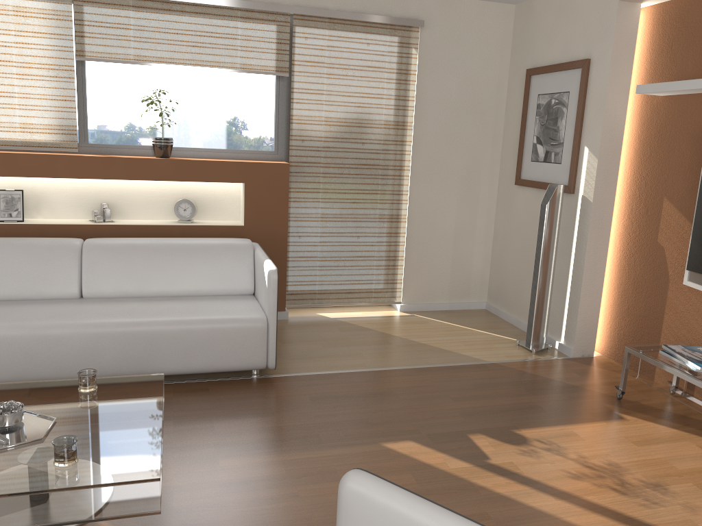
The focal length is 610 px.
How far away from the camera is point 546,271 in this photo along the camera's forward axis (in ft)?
13.7

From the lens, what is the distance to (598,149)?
3.91 m

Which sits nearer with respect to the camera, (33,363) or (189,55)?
(33,363)

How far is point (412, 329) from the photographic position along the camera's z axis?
15.2 ft

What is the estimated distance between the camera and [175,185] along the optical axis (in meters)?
4.55

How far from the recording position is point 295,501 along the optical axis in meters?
2.38

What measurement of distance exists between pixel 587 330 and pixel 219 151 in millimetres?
2980

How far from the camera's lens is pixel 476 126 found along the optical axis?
4.96 metres

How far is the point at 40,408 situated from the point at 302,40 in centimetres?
312

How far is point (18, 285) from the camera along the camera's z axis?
3.59 m

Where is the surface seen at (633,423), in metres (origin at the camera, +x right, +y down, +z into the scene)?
(1.49, 0.85, 3.21)

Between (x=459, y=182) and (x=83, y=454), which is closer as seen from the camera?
(x=83, y=454)

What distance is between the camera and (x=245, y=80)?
463 centimetres

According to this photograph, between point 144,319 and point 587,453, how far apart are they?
7.74 feet

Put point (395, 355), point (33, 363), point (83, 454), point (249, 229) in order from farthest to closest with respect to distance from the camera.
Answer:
1. point (249, 229)
2. point (395, 355)
3. point (33, 363)
4. point (83, 454)

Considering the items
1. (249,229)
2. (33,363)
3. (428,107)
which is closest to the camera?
(33,363)

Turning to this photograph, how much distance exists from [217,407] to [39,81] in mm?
2533

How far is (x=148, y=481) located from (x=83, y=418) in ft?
1.80

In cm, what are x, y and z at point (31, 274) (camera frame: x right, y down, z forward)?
(-190, 7, 361)

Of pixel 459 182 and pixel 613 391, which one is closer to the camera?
pixel 613 391

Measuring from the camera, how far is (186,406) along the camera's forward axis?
10.3 feet

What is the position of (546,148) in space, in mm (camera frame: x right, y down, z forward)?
(1431, -834, 4443)

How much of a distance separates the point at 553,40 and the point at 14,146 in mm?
3799
